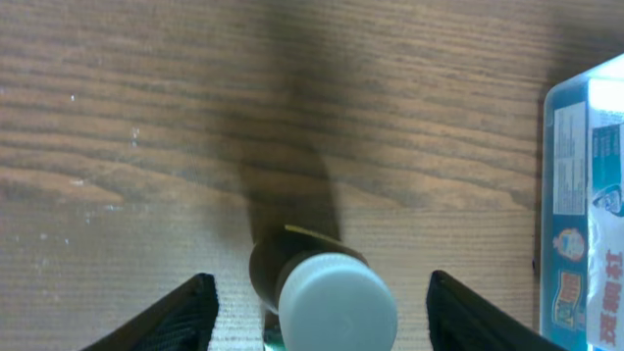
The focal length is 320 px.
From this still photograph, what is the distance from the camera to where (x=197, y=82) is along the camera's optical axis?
0.616 feet

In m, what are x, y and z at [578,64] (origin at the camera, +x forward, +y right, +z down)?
(0.227, 0.193, -0.081)

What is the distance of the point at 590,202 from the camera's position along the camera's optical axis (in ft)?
0.593

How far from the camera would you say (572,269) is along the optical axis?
0.613 ft

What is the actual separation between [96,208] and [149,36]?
0.103 meters

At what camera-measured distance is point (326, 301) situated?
0.249 feet

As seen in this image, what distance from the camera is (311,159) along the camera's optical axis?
0.193 metres

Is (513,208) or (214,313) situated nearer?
(214,313)

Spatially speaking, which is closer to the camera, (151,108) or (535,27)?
(151,108)

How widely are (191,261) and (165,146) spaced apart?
0.067 meters

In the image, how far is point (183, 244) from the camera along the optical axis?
17.9cm

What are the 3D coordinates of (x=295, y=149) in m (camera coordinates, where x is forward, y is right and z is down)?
(0.193, -0.010, -0.016)

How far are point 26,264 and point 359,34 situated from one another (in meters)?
0.231

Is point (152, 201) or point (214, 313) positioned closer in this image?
point (214, 313)

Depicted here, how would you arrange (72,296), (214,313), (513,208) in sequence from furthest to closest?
(513,208) → (72,296) → (214,313)

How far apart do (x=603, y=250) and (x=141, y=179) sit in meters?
0.258

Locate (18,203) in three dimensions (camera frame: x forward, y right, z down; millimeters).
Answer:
(169, -157, 15)

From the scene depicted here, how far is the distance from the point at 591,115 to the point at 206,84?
0.228m

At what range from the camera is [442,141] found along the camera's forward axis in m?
0.207

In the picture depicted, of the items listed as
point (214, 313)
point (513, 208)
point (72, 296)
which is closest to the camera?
point (214, 313)

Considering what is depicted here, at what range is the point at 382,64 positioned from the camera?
205 millimetres

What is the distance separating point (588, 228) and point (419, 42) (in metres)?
0.151

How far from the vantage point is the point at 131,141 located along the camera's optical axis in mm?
180
